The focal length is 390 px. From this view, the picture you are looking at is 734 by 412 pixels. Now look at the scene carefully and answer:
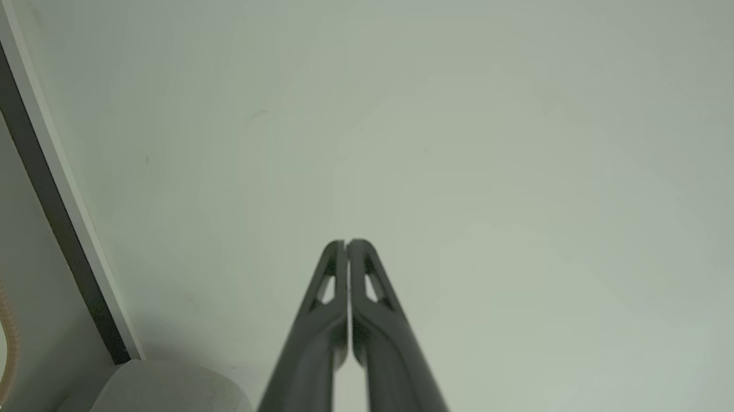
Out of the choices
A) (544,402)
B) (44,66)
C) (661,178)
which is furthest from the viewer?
(544,402)

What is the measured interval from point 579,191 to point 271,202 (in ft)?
1.577

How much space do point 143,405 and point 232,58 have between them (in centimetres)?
54.4

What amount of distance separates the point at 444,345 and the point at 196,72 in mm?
664

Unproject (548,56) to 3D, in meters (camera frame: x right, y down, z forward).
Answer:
(0.233, -0.192, 0.519)

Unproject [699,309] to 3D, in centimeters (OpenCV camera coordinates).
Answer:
(62.1, 19.3, 74.1)

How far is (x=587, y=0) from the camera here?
48.8cm

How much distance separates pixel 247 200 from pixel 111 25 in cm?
29.4

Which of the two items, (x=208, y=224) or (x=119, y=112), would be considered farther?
(x=208, y=224)

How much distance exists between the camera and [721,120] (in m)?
0.565

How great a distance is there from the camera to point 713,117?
0.564 metres

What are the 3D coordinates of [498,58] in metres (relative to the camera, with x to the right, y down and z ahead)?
(0.169, -0.191, 0.519)

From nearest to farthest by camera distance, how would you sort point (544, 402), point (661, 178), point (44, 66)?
1. point (44, 66)
2. point (661, 178)
3. point (544, 402)

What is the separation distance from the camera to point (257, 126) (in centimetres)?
55.0

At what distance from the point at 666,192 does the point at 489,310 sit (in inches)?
13.45

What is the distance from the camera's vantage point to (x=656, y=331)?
0.770 metres

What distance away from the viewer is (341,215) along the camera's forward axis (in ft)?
2.057

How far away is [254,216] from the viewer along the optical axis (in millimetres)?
623

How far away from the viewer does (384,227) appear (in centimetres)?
64.2

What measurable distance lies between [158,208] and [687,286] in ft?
3.061

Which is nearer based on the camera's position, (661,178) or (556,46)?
(556,46)

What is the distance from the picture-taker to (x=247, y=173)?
58.5 cm

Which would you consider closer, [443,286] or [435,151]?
[435,151]
